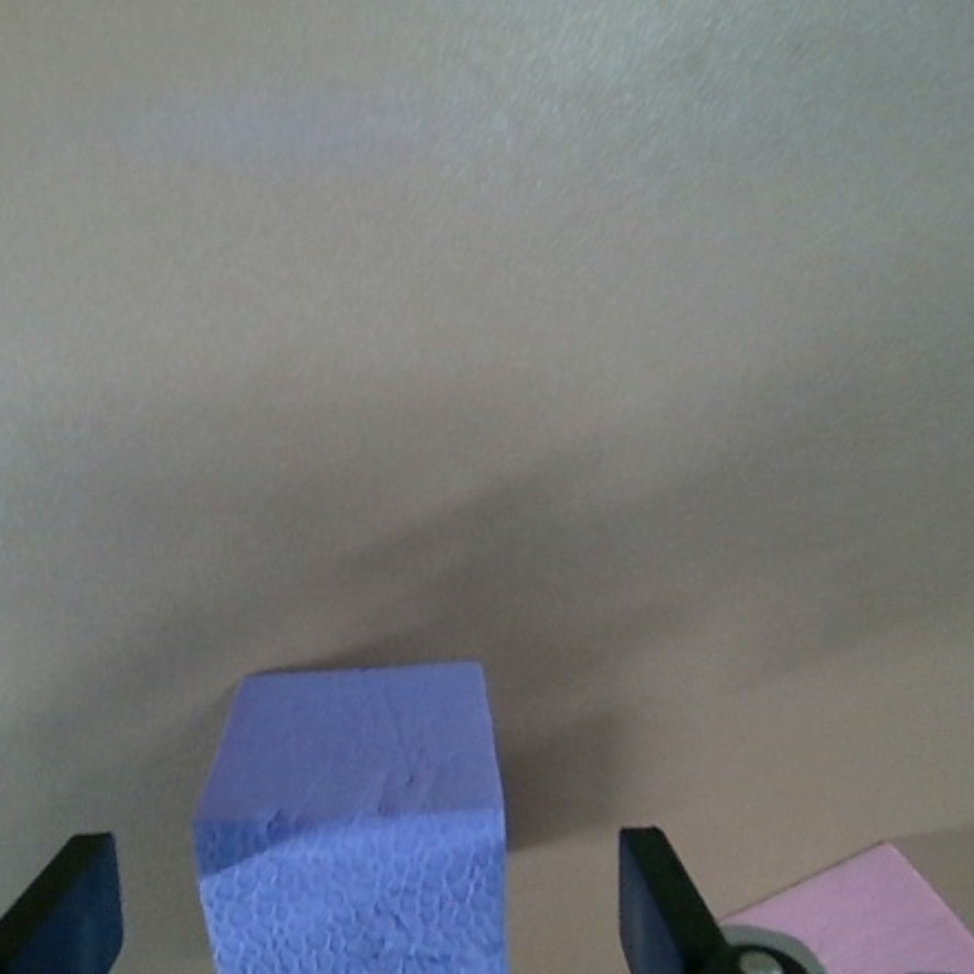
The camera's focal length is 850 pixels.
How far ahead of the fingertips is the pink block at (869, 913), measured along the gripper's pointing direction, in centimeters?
4.9 cm
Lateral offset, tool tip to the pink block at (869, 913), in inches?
5.0 in to the right
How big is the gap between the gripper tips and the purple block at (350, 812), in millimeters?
24 mm
